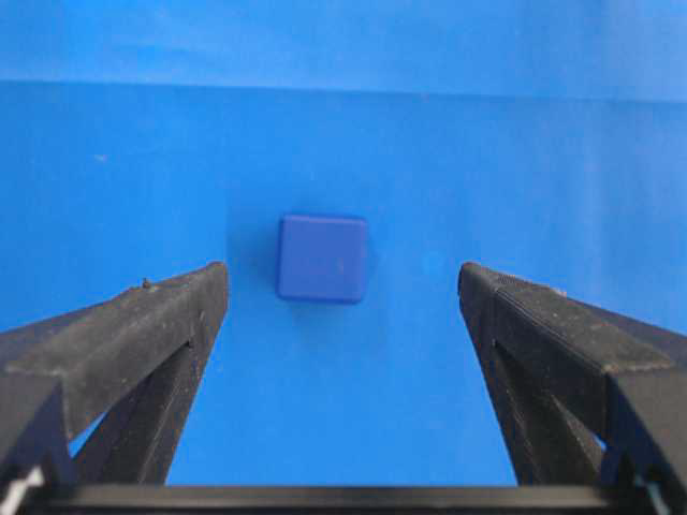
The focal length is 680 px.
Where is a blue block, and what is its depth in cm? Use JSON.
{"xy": [321, 260], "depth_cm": 31.0}
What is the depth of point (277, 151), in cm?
35.4
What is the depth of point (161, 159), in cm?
35.2
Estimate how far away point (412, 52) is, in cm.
35.4
